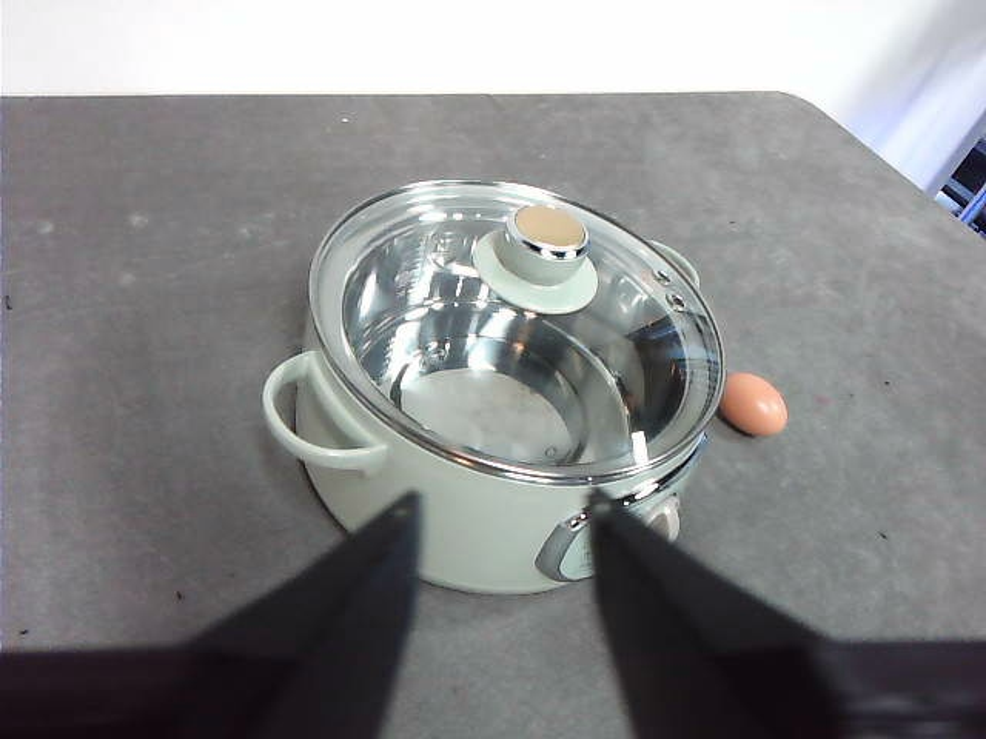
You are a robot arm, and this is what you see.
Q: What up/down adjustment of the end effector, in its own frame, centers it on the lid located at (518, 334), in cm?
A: Down by 8 centimeters.
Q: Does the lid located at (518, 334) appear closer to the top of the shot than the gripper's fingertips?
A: Yes.
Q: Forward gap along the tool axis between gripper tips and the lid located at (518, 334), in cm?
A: About 36 centimeters.
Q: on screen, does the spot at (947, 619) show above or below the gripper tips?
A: Below.
